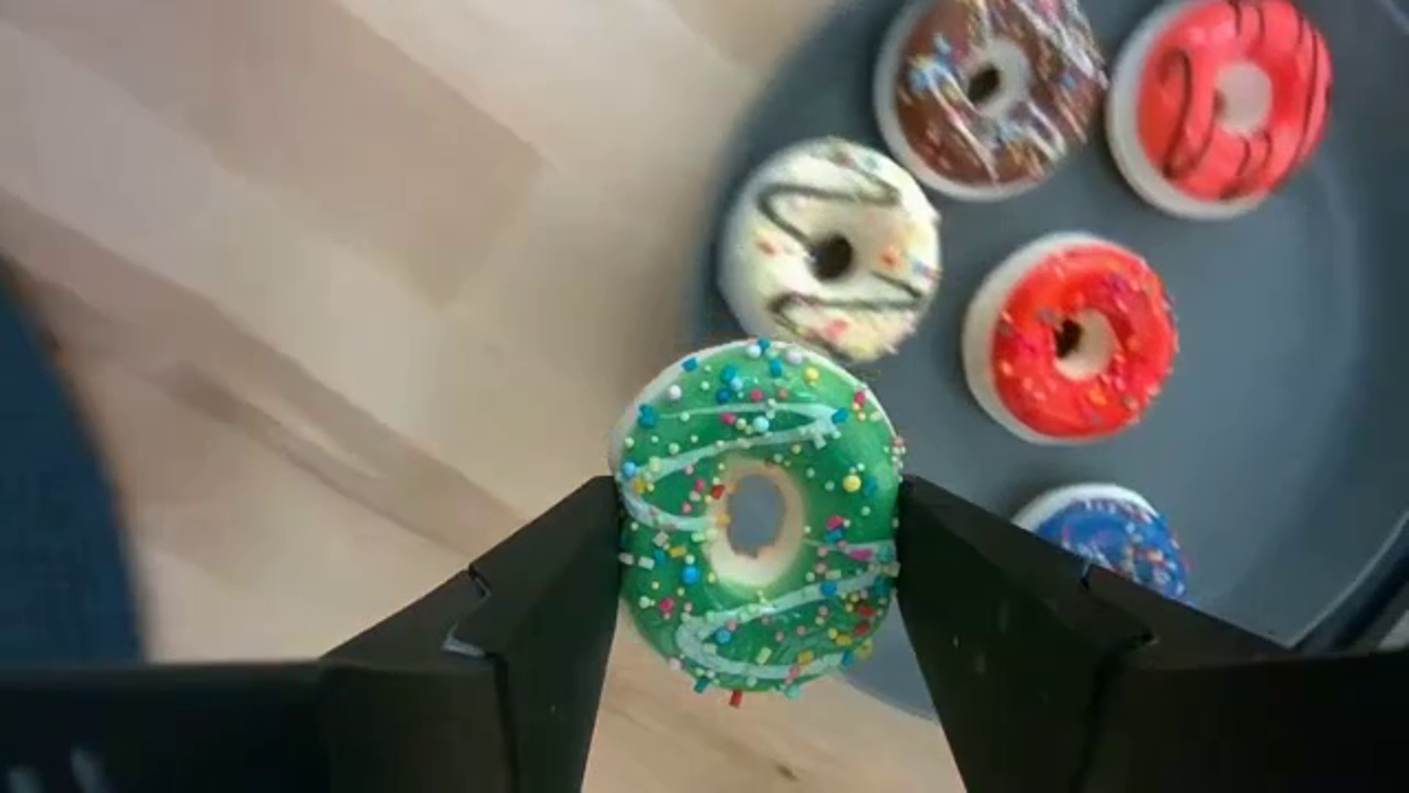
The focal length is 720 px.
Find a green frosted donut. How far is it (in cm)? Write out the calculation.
Pixel: (756, 598)
Edge pixels: (747, 691), (760, 341)
Size in pixels = √((760 − 747)² + (691 − 341)²) = 350 px
True size ≈ 4.9 cm
Depth = focal length × true size ÷ size in pixels = 720 × 4.9 ÷ 350 = 10.1 cm
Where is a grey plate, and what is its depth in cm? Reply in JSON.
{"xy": [1264, 450], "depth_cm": 18.9}
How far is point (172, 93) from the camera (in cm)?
15.6
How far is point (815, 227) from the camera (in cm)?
15.8
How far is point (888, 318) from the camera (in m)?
0.159
